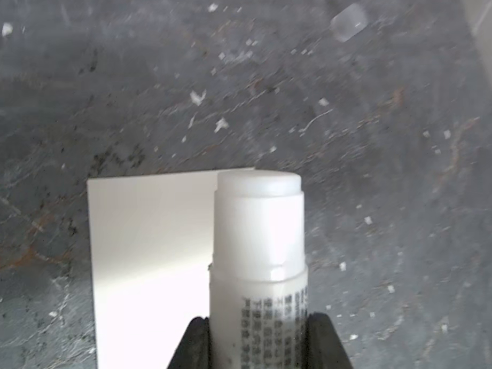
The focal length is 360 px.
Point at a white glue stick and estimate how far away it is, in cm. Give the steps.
Position in the image: (258, 268)
Edges: (210, 322), (305, 322)
Span in the image = 305 - 210 = 95 px
Physical span ≈ 2.2 cm
Distance from the camera = focal length · physical span / span in the image = 360 · 2.2 / 95 = 8.3 cm
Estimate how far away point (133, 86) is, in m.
0.225
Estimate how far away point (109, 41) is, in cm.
22.4
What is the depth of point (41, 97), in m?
0.194
